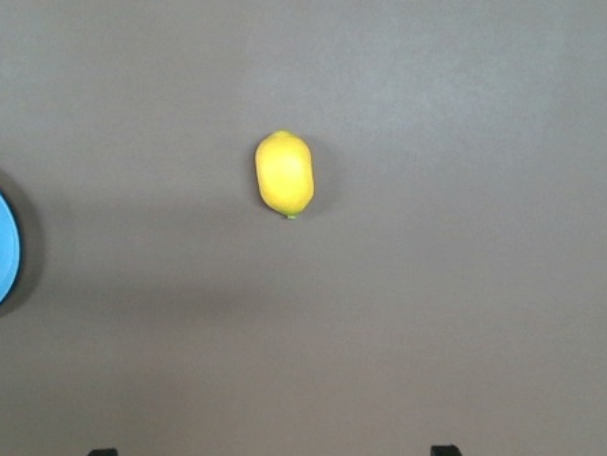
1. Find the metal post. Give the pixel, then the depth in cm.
I can't find the metal post in this picture.
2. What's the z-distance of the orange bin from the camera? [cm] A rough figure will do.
I can't spot any orange bin.
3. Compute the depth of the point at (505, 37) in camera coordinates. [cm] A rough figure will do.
56 centimeters or so.
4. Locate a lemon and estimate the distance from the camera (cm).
(284, 174), 53 centimeters
